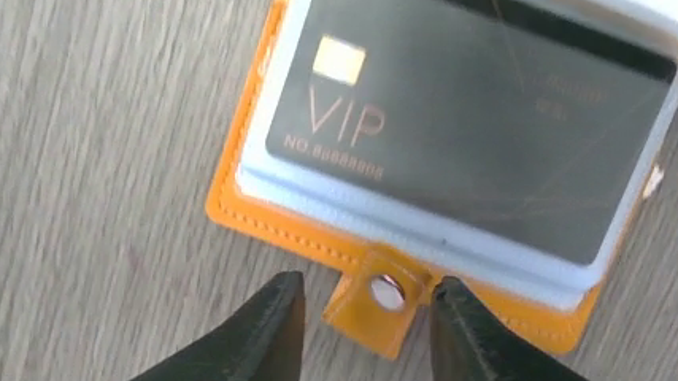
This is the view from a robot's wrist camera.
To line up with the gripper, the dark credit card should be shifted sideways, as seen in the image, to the left.
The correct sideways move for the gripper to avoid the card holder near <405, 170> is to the left.
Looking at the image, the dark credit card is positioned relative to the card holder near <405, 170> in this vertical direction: up.
